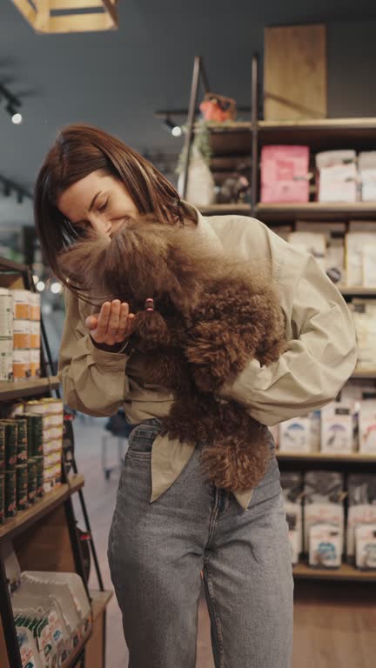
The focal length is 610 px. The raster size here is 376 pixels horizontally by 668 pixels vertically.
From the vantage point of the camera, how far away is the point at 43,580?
1.96 m

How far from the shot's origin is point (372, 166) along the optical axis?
3.22 metres

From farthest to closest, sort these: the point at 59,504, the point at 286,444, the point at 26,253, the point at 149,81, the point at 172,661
1. the point at 26,253
2. the point at 149,81
3. the point at 286,444
4. the point at 59,504
5. the point at 172,661

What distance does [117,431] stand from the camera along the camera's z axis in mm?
5934

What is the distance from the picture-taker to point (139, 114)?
5.56 metres

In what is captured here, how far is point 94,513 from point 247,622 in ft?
12.6

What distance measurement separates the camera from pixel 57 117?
225 inches

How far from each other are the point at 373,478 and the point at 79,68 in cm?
360

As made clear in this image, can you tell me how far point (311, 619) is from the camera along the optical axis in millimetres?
2867

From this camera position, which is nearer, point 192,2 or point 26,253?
point 192,2

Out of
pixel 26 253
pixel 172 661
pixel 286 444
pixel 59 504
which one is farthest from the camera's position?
pixel 26 253

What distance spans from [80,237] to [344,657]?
218 cm

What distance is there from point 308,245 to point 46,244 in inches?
89.0

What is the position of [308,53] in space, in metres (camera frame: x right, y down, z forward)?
(0.70, -1.63, 3.57)

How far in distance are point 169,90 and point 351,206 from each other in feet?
8.24

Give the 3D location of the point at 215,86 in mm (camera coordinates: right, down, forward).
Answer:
(224, -2026, 5027)

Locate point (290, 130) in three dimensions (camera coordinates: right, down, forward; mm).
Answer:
(531, -1054, 3188)

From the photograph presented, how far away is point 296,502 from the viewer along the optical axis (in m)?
3.21

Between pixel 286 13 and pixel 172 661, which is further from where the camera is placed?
pixel 286 13

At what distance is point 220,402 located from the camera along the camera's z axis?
1.04 m

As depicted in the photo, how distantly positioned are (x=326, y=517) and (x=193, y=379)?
243 centimetres

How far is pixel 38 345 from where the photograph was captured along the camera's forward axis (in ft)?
6.39

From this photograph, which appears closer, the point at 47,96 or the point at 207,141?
the point at 207,141
